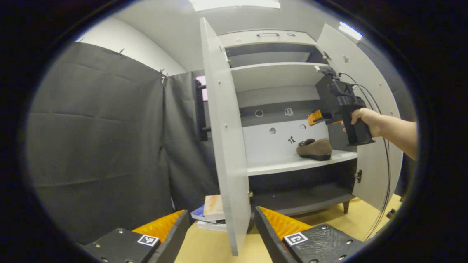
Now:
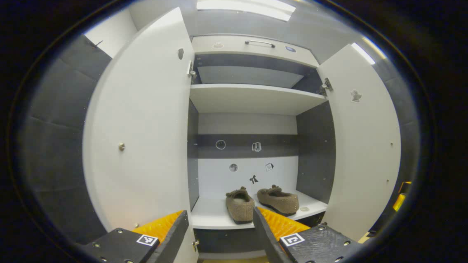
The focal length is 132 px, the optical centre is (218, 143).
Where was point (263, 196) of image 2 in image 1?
[301, 147]
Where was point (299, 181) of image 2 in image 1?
[330, 137]
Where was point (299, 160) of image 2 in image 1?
[325, 120]
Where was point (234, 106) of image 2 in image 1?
[264, 81]
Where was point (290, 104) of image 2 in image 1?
[307, 75]
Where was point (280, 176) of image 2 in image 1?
[313, 134]
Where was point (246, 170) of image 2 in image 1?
[284, 132]
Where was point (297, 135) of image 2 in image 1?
[319, 100]
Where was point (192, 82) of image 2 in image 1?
[230, 67]
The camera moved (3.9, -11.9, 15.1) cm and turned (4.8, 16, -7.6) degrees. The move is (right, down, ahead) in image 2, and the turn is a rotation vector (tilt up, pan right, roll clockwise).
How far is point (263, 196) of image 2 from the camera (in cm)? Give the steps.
Match in image 1: (301, 147)
Lens distortion: too large to triangulate
Depth by eye ≈ 44.6 cm
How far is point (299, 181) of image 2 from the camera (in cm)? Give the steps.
Match in image 1: (330, 137)
Lens distortion: too large to triangulate
Depth by eye ≈ 56.3 cm
